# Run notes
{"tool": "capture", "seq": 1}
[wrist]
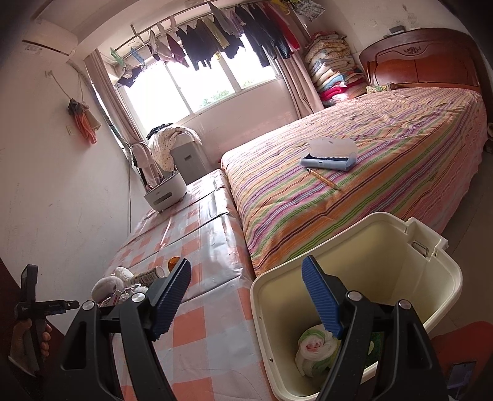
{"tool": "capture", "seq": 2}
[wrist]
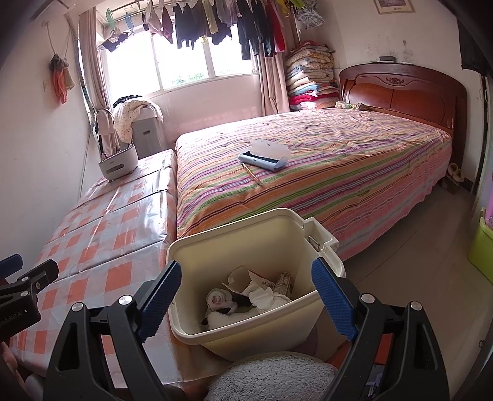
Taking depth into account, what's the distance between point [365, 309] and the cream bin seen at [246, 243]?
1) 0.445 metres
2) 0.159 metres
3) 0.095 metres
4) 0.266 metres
4

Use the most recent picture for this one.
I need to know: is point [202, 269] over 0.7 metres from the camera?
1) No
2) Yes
1

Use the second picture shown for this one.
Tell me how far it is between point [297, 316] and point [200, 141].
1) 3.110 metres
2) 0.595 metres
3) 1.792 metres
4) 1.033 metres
4

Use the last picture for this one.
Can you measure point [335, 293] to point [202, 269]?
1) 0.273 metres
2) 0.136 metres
1

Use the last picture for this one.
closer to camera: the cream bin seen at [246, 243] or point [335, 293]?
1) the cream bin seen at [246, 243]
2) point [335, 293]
2

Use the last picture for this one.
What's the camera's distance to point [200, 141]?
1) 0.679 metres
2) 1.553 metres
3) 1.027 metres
3

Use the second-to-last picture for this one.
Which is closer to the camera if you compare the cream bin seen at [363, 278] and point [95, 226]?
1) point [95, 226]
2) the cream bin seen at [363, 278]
2

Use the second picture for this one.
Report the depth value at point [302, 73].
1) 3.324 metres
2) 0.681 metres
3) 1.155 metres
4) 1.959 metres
4

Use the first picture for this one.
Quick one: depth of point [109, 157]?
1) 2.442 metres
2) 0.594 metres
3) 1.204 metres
3

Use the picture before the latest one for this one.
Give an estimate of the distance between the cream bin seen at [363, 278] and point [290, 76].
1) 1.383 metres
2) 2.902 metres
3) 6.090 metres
2

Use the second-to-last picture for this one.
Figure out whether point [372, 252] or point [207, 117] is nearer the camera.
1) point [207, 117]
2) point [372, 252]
2

